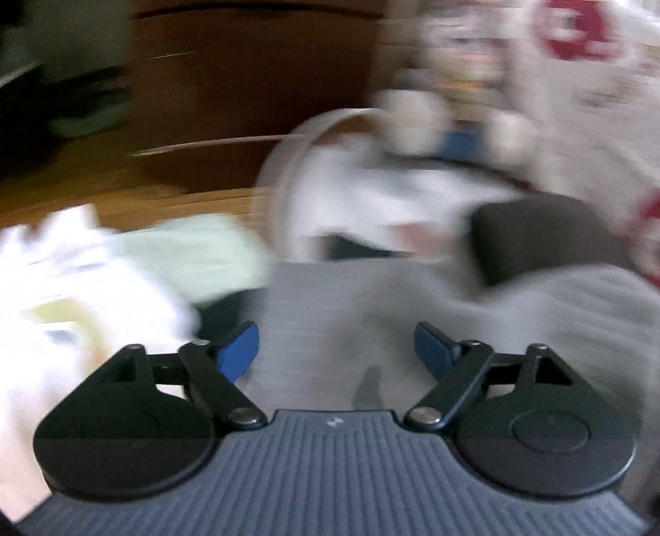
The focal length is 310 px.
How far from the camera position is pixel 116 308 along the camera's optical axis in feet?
0.635

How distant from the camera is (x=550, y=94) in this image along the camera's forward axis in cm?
45.6

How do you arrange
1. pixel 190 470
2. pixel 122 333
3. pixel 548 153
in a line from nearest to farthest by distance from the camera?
1. pixel 190 470
2. pixel 122 333
3. pixel 548 153

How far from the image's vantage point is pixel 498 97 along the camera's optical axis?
0.485 m

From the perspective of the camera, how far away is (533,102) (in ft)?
1.585

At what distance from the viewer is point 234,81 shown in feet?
1.171

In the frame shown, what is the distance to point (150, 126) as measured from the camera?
1.150ft

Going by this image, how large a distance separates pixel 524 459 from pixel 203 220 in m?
0.383

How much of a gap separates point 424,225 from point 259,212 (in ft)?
0.784

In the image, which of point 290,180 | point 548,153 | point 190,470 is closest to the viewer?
point 190,470

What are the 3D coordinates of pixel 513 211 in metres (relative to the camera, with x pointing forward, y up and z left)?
(0.290, 0.045, -0.195)

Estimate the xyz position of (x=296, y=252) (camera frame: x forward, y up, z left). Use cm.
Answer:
(34.6, 0.2, 4.1)

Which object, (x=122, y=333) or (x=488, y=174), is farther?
(x=488, y=174)

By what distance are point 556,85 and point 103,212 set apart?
882 mm

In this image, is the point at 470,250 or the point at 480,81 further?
the point at 480,81

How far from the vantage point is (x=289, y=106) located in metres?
0.405

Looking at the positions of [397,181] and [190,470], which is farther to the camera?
[397,181]

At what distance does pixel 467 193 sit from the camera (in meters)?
0.530

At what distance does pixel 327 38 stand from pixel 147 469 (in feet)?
1.562

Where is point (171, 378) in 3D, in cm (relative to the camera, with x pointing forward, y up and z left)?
(8.2, -4.0, 5.1)

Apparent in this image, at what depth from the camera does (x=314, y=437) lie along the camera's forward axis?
5.4 cm

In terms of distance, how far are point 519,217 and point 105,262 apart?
0.414 m

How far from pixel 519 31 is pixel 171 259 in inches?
30.63
